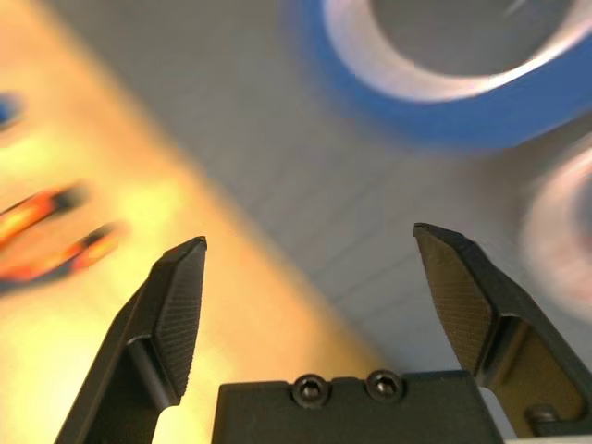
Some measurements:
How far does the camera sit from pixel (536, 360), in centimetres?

7.1

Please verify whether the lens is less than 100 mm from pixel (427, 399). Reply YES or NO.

YES

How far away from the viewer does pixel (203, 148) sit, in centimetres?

31.7

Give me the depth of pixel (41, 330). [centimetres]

21.4

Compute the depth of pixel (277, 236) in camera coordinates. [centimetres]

32.5

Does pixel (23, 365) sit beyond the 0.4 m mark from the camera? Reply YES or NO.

NO

